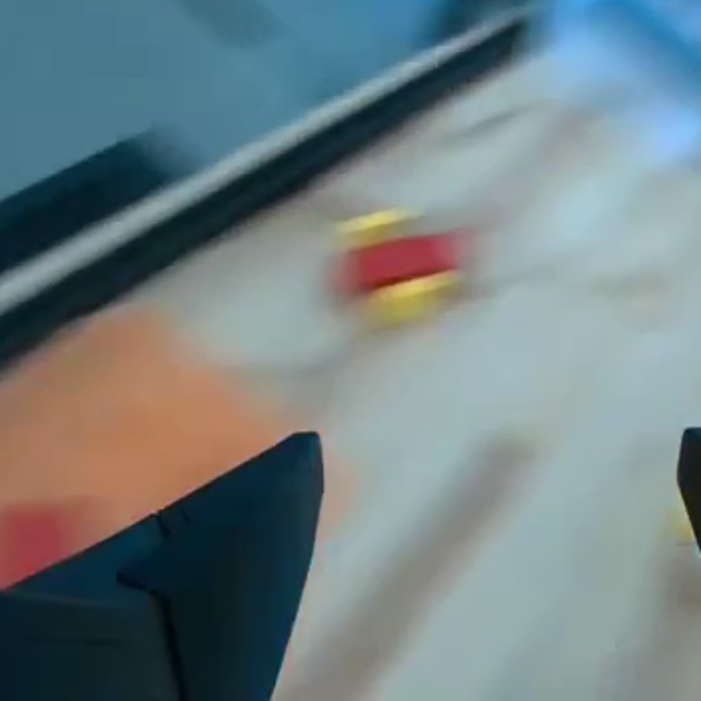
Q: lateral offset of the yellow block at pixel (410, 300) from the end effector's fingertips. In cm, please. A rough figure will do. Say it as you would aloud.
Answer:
three centimetres left
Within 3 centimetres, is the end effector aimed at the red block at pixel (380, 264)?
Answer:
no
